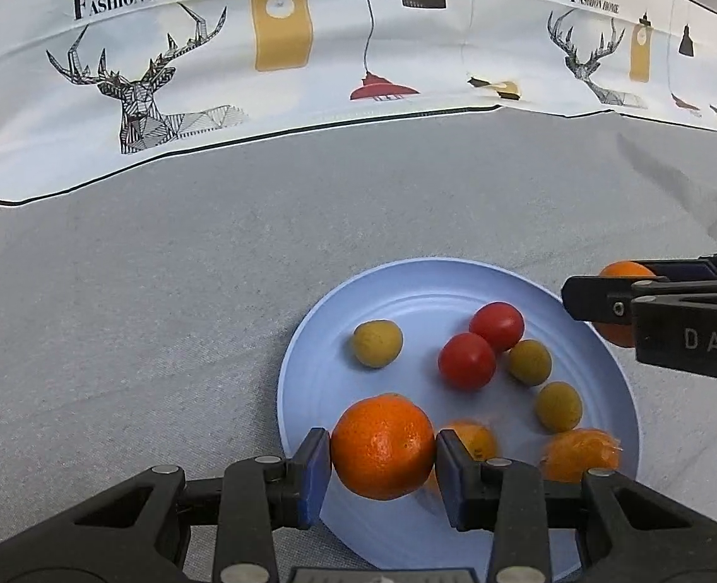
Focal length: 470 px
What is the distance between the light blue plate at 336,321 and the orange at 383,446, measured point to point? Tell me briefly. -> Approximately 5.3 inches.
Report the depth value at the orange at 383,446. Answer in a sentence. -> That's 5.4 inches.
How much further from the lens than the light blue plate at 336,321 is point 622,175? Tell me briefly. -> About 6.8 inches further away.
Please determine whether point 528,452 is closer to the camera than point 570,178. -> Yes.
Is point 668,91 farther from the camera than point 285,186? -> Yes.
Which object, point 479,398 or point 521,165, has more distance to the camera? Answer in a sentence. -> The farther one is point 521,165.
